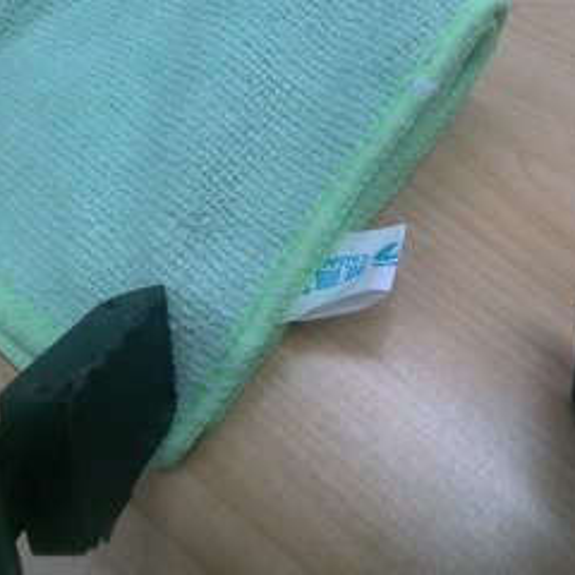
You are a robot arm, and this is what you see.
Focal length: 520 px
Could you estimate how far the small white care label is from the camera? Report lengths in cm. 8.9 cm.
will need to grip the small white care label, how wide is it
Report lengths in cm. 1.1 cm, roughly.
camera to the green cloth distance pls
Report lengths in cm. 10.1 cm or so.
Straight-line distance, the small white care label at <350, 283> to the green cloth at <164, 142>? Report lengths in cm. Roughly 4.7 cm.
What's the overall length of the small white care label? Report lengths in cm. Best guess, 2.3 cm.
